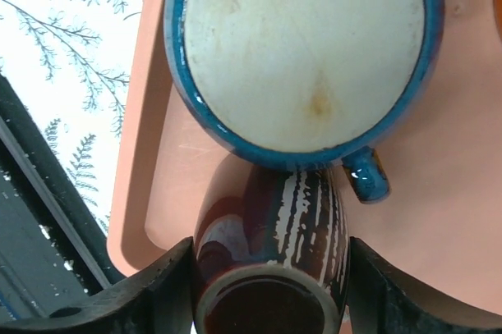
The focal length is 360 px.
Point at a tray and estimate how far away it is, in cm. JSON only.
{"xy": [457, 206], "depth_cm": 17.6}
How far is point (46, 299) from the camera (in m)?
0.240
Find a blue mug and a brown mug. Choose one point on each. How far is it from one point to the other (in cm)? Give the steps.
Blue mug: at (301, 74), depth: about 9.7 cm
Brown mug: at (270, 247), depth: about 10.1 cm
Gap in the image plane: about 4.8 cm
Depth gap = 10.1 - 9.7 = 0.4 cm
Straight-line distance = sqrt(gap in the image plane^2 + depth gap^2) = sqrt(4.8^2 + 0.4^2) = 4.8 cm
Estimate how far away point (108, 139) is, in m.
0.192
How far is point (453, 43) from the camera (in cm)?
14.8
